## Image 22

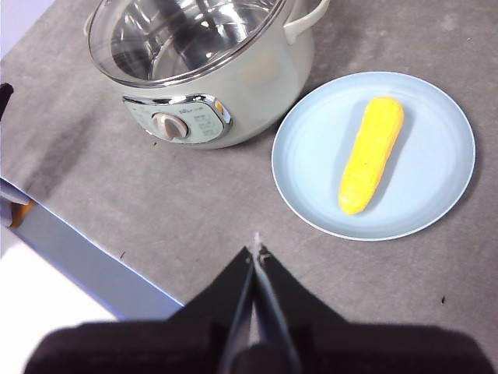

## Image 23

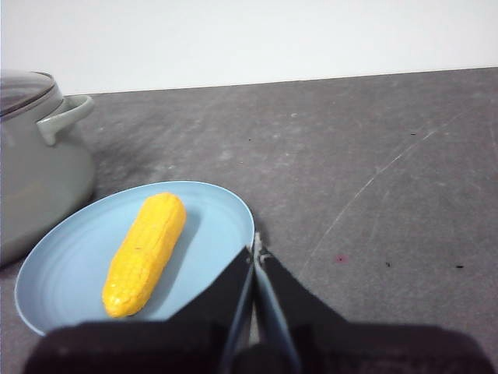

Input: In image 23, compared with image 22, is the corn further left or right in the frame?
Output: left
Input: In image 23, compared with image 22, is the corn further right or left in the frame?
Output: left
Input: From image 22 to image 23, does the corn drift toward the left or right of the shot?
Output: left
